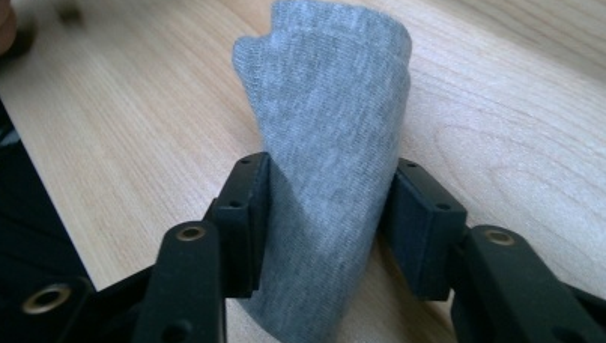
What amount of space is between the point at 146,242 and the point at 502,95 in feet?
0.48

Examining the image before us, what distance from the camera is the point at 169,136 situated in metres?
0.15

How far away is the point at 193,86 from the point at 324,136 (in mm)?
96

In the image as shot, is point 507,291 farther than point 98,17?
No

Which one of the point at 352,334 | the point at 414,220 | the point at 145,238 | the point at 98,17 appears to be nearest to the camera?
the point at 414,220

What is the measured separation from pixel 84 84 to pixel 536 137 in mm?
208

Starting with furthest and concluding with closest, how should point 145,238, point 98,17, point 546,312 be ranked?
point 98,17
point 145,238
point 546,312

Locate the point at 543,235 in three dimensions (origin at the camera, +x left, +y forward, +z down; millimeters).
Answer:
(-70, 95, 18)

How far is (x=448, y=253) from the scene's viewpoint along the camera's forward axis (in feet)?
0.23

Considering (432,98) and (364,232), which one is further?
(432,98)

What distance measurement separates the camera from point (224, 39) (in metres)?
0.15

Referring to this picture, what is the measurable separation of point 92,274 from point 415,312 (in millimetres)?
131

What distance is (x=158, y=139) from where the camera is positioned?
14.8 cm

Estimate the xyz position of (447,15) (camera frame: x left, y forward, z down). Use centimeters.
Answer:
(-5.4, 12.3, -5.9)

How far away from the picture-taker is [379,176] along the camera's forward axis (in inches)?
3.17

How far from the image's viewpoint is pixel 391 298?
0.335ft

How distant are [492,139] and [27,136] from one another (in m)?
0.23

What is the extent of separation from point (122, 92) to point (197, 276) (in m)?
0.14

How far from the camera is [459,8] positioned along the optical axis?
0.12m

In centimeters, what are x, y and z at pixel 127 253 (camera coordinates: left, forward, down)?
(7.4, 13.6, 3.5)

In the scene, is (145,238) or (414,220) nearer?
(414,220)

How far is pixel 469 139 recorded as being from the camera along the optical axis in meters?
0.11

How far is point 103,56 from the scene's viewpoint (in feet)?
0.58
